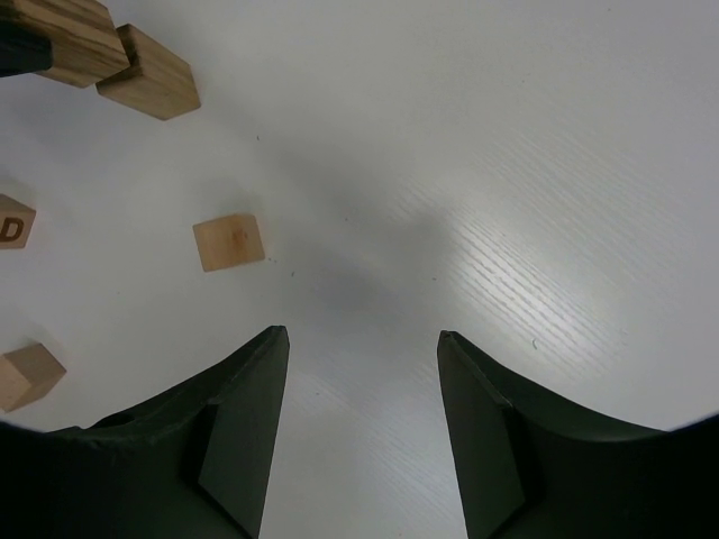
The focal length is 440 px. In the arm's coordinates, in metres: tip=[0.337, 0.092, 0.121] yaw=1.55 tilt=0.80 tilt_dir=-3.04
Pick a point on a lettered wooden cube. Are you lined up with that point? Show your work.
Lettered wooden cube: pixel (16, 216)
Where the gripper would land if it went straight down: (389, 294)
Gap right in the image ~ -0.251 m
Gap up in the image ~ 0.053 m
Image right, in the arm's axes = (cos(yaw), sin(yaw)) = (cos(1.55), sin(1.55)) = (0.021, 1.000)
Image up, in the arm's axes = (-sin(yaw), cos(yaw)) = (-1.000, 0.021)
Move = gap right * image right + gap up * image up = -0.251 * (0.021, 1.000) + 0.053 * (-1.000, 0.021) = (-0.058, -0.250) m
New position = tip + move = (0.337, 0.092) + (-0.058, -0.250) = (0.279, -0.158) m
Distance to move = sqrt((-0.058)**2 + (-0.250)**2) = 0.257 m
Lined up (within 0.02 m)? 0.257 >= 0.02, so no
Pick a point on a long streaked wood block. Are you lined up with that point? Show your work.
Long streaked wood block: pixel (88, 51)
Where the gripper would land if it went straight down: (389, 294)
Gap right in the image ~ -0.126 m
Gap up in the image ~ 0.118 m
Image right, in the arm's axes = (cos(yaw), sin(yaw)) = (cos(1.55), sin(1.55)) = (0.021, 1.000)
Image up, in the arm's axes = (-sin(yaw), cos(yaw)) = (-1.000, 0.021)
Move = gap right * image right + gap up * image up = -0.126 * (0.021, 1.000) + 0.118 * (-1.000, 0.021) = (-0.121, -0.124) m
New position = tip + move = (0.337, 0.092) + (-0.121, -0.124) = (0.216, -0.032) m
Distance to move = sqrt((-0.121)**2 + (-0.124)**2) = 0.173 m
Lined up (within 0.02 m)? 0.173 >= 0.02, so no
